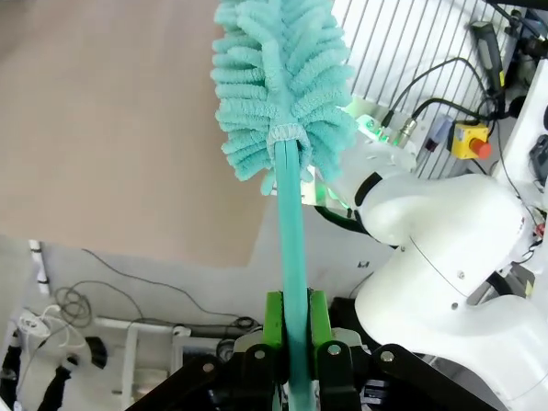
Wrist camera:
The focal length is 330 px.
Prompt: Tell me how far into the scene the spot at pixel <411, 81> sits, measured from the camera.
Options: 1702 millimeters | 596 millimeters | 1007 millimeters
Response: 596 millimeters

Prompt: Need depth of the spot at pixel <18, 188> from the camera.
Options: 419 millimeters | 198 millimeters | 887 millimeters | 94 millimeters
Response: 419 millimeters

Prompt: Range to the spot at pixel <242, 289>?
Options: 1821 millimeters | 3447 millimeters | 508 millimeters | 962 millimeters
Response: 1821 millimeters

